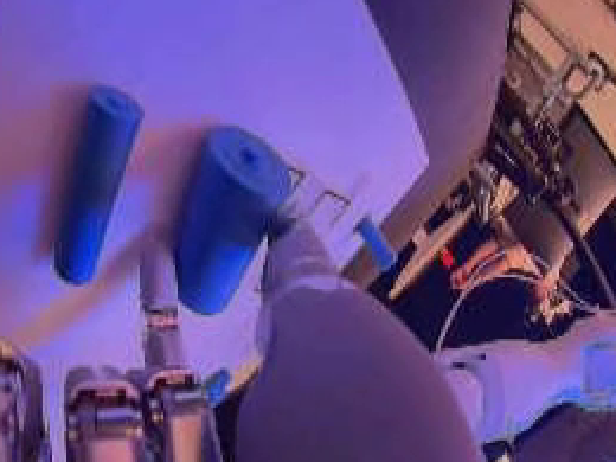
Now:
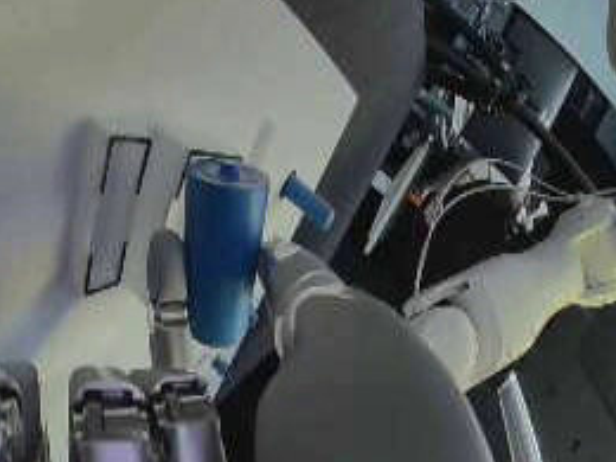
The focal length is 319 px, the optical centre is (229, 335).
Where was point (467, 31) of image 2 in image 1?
[524, 118]
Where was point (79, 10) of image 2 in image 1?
[298, 58]
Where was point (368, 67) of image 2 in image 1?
[442, 141]
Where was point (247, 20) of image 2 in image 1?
[380, 95]
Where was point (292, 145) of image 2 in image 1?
[374, 192]
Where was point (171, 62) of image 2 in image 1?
[330, 113]
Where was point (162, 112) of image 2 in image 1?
[312, 145]
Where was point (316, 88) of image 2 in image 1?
[403, 152]
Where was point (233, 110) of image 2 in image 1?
[350, 156]
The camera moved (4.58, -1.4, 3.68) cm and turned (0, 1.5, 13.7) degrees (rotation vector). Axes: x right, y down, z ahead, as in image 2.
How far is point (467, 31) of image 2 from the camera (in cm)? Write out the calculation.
Same point in image 1: (524, 118)
Lens distortion: too large to triangulate
Depth ≈ 39.2 cm
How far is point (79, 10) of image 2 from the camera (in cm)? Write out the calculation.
Same point in image 1: (298, 58)
Lens distortion: too large to triangulate
Depth ≈ 6.8 cm
